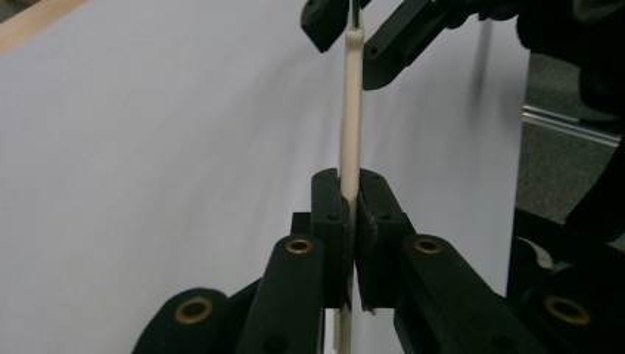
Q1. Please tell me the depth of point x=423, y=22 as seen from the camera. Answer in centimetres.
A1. 11.8 cm

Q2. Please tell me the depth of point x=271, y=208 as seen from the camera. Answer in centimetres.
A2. 23.1 cm

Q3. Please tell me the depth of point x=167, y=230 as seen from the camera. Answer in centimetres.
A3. 22.2 cm

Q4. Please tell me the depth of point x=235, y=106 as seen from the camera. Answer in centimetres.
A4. 28.7 cm

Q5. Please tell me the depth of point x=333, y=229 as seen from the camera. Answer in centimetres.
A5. 7.8 cm

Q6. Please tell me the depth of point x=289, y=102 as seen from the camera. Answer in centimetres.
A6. 29.0 cm

